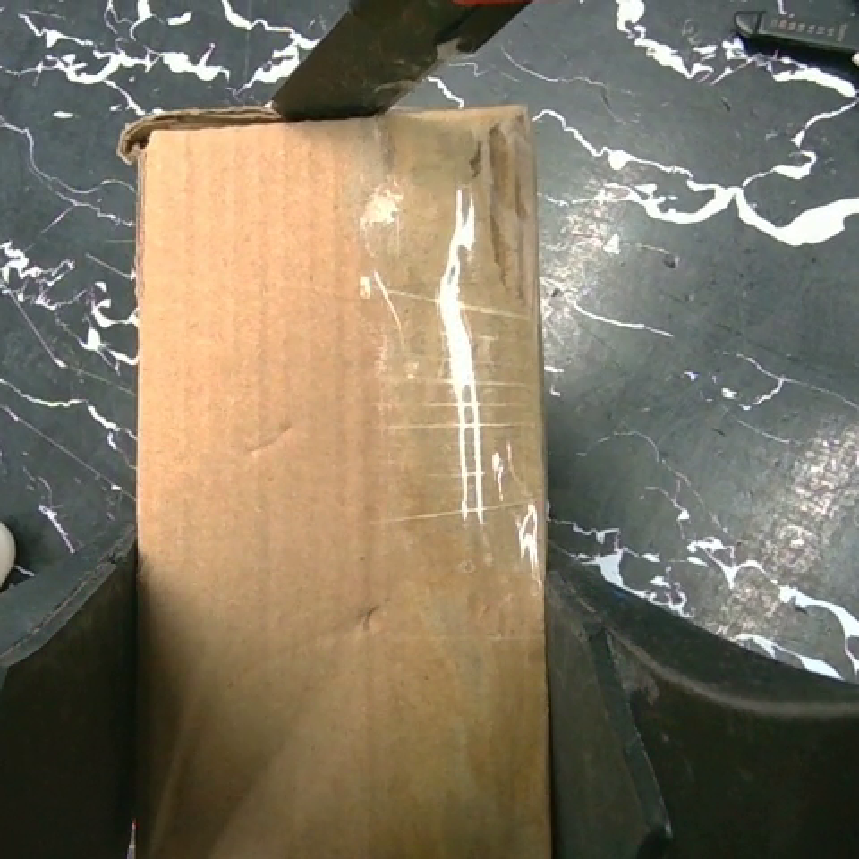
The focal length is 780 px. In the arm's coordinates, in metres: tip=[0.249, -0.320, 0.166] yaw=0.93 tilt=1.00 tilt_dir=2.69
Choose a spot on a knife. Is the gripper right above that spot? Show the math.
Knife: pixel (398, 36)
Going straight down, the gripper lands at: (331, 529)
Offset right in the picture ≈ 0.026 m
Offset up in the picture ≈ 0.063 m
Picture right, in the arm's axes = (cos(yaw), sin(yaw)) = (cos(0.93), sin(0.93)) = (0.598, 0.802)
Picture up, in the arm's axes = (-sin(yaw), cos(yaw)) = (-0.802, 0.598)
Move = offset right · picture right + offset up · picture up = 0.026 · (0.598, 0.802) + 0.063 · (-0.802, 0.598) = (-0.035, 0.059) m
New position = tip + move = (0.249, -0.320) + (-0.035, 0.059) = (0.214, -0.261) m
Length of the move = √((-0.035)² + 0.059²) = 0.069 m
Lined up (within 0.02 m)? 0.069 ≥ 0.02, so no
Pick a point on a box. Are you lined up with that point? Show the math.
Box: pixel (344, 697)
Going straight down, the gripper lands at: (331, 529)
Offset right in the picture ≈ 0.013 m
Offset up in the picture ≈ -0.023 m
Picture right, in the arm's axes = (cos(yaw), sin(yaw)) = (cos(0.93), sin(0.93)) = (0.598, 0.802)
Picture up, in the arm's axes = (-sin(yaw), cos(yaw)) = (-0.802, 0.598)
Move = offset right · picture right + offset up · picture up = 0.013 · (0.598, 0.802) + (-0.023) · (-0.802, 0.598) = (0.026, -0.003) m
New position = tip + move = (0.249, -0.320) + (0.026, -0.003) = (0.275, -0.323) m
Length of the move = √(0.026² + (-0.003)²) = 0.026 m
Lined up (within 0.02 m)? 0.026 ≥ 0.02, so no
